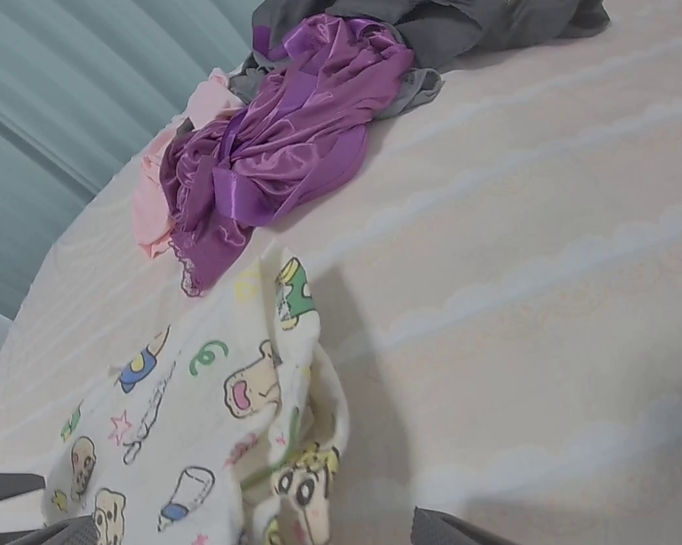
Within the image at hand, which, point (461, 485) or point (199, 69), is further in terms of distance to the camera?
point (199, 69)

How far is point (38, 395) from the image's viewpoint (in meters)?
0.360

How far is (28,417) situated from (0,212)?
1.791 meters

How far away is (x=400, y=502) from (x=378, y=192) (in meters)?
0.194

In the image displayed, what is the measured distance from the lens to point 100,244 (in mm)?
627

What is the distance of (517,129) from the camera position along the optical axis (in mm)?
223

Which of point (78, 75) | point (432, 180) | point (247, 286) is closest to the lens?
point (247, 286)

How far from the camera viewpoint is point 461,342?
0.153 meters

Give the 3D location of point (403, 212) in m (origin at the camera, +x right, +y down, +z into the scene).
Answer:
(0.040, -0.038, 0.223)

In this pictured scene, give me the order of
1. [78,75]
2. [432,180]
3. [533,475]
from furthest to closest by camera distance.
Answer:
[78,75] → [432,180] → [533,475]

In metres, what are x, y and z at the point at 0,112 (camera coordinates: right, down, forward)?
(-1.461, -0.874, 1.033)

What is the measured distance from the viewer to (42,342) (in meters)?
0.498

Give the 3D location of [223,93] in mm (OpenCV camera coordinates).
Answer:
(-112, -195, 336)

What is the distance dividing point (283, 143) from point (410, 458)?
24.1cm

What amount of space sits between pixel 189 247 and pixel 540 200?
274 mm

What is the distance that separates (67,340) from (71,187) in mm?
1457

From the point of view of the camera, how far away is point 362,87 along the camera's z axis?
0.276m

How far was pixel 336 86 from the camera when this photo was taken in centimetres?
27.9

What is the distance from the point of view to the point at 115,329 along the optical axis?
1.092 feet

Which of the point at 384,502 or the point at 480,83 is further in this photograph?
the point at 480,83

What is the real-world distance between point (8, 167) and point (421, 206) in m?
2.010

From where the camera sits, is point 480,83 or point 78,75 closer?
point 480,83

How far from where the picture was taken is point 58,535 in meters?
0.047
